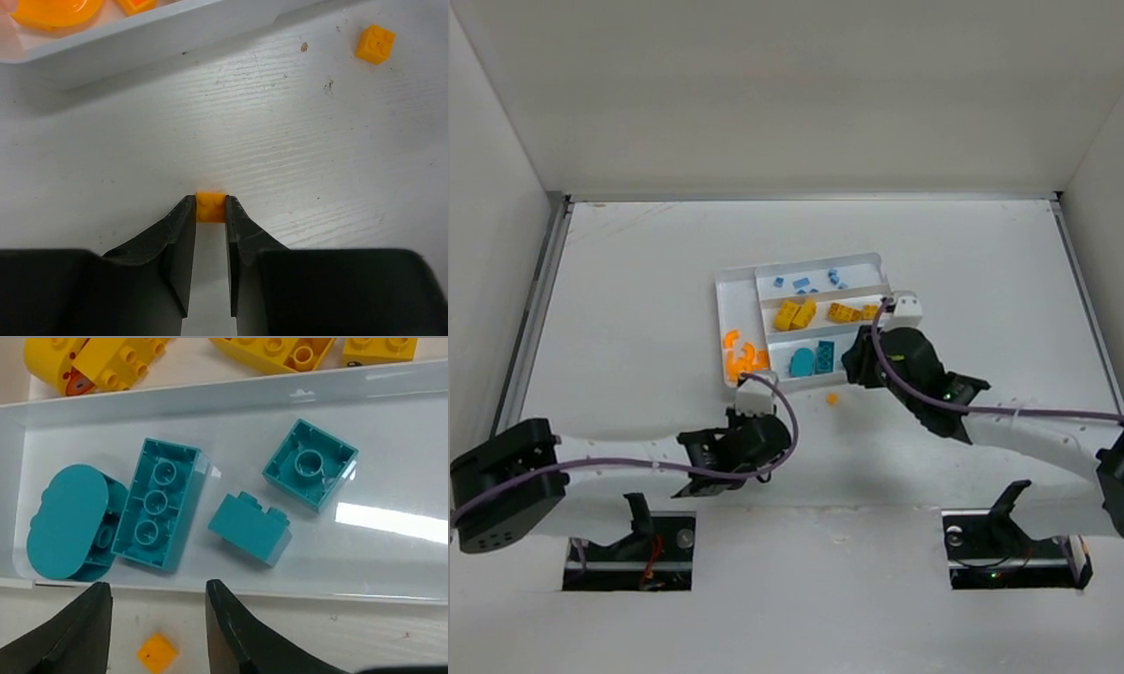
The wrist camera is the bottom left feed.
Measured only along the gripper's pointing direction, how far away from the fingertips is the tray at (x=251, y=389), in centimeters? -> About 11.7 cm
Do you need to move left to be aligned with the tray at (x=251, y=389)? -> No
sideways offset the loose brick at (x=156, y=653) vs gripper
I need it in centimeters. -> Left 0.3 cm
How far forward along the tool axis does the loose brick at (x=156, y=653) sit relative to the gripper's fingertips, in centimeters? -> About 2.3 cm
